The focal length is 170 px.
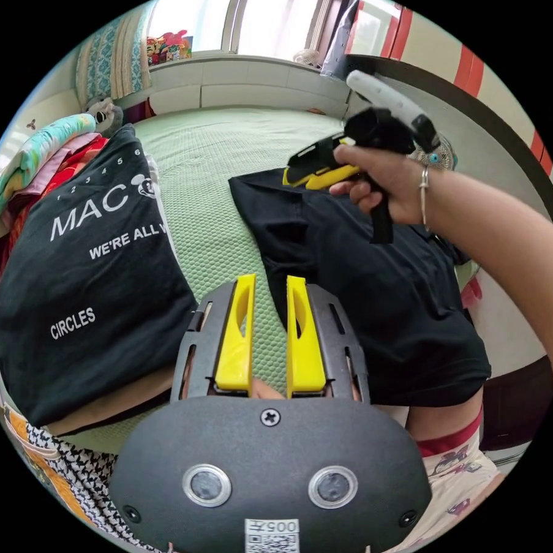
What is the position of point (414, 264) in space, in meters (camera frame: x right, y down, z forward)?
(0.316, -0.032, 0.318)

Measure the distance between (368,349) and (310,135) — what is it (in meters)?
0.901

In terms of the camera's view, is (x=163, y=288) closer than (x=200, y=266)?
Yes

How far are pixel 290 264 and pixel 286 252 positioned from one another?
0.066ft

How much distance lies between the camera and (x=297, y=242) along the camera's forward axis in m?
0.292

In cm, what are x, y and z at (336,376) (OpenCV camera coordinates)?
(2.6, 4.2, 6.3)

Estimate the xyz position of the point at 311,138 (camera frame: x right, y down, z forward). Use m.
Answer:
(0.161, -0.636, 0.635)

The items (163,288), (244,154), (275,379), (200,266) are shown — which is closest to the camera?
(163,288)

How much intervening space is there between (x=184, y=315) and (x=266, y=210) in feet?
0.779

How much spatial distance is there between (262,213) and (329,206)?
16.1 centimetres

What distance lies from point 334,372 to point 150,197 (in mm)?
265

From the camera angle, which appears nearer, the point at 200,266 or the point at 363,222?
the point at 200,266

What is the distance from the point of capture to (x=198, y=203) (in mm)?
299

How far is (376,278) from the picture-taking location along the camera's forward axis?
0.283 m

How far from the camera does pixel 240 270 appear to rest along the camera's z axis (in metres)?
0.258

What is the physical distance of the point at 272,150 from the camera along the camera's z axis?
0.476 metres

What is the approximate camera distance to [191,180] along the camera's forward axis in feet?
1.104

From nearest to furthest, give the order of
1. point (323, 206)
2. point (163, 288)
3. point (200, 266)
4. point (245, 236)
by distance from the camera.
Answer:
1. point (163, 288)
2. point (200, 266)
3. point (245, 236)
4. point (323, 206)

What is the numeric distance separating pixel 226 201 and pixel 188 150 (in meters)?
0.336

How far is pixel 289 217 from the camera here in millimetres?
319

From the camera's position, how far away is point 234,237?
280 mm

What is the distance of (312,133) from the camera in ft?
2.264

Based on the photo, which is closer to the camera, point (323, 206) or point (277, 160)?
point (323, 206)
